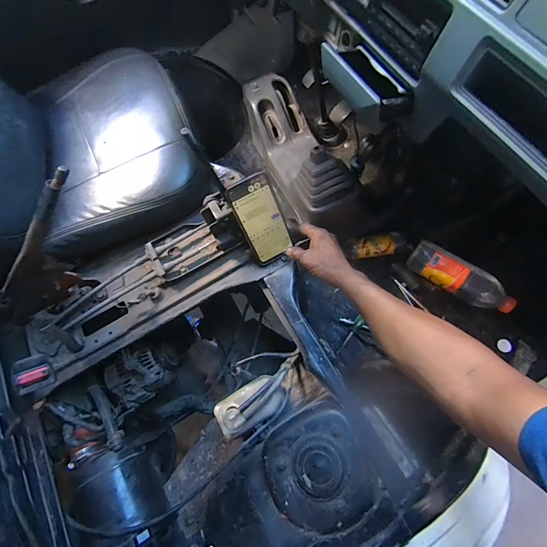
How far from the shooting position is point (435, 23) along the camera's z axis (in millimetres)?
338

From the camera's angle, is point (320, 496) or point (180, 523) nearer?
point (320, 496)

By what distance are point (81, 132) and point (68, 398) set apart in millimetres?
532

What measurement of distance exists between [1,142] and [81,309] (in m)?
0.325

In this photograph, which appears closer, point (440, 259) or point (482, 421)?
point (482, 421)

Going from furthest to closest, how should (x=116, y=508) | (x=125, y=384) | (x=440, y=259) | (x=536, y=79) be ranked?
(x=440, y=259) > (x=125, y=384) > (x=116, y=508) > (x=536, y=79)

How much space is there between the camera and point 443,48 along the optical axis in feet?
1.067

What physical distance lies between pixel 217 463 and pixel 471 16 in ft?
2.763

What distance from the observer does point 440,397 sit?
37.9 centimetres

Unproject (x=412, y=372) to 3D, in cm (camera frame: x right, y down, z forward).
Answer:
(17.7, 12.7, 41.3)

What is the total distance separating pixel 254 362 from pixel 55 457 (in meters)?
0.428

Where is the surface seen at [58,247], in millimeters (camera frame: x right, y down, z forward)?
(-411, -50, 620)

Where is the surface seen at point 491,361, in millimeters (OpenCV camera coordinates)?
(243, 98, 361)

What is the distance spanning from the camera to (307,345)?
1.891 feet

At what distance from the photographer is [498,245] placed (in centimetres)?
67.9

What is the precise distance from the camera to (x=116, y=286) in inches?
25.46

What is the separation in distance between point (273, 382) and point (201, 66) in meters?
0.859

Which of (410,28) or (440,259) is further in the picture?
(440,259)

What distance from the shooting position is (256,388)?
647 mm

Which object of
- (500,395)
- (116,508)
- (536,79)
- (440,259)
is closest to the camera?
(536,79)

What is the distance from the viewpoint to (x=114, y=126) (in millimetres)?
642

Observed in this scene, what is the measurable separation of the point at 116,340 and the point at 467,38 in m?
0.670

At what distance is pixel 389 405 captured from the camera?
28.39 inches
